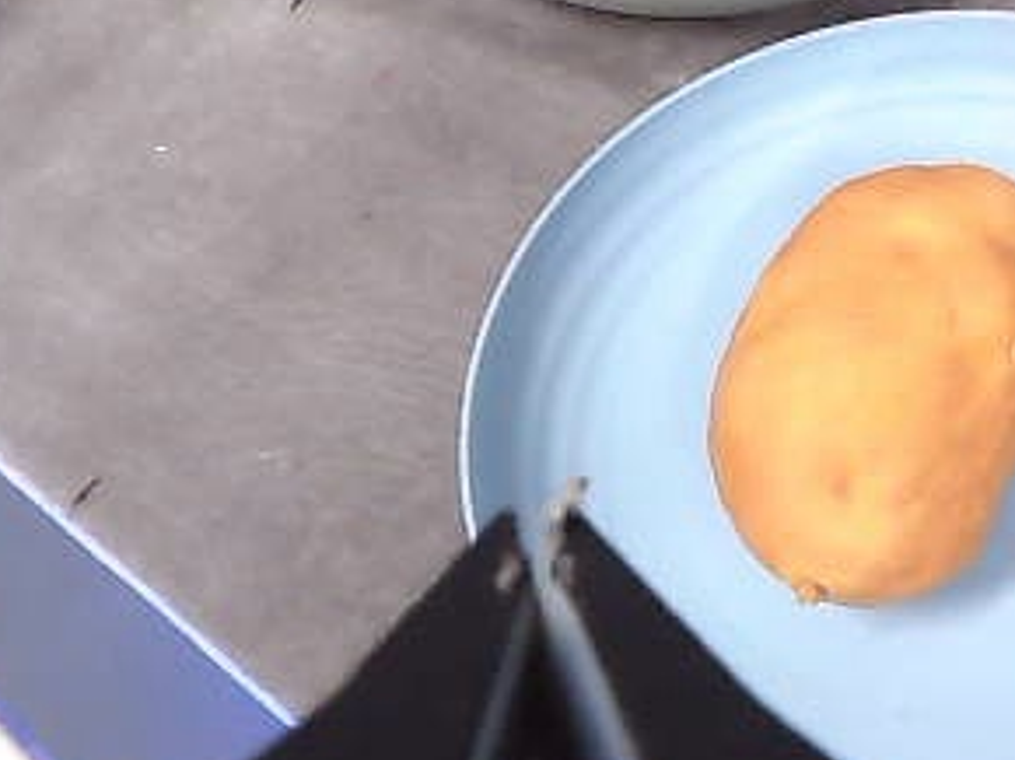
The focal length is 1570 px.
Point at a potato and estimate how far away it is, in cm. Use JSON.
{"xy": [880, 383], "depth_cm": 29.3}
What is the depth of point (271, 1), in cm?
48.1
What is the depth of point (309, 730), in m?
0.09
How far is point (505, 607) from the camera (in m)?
0.11
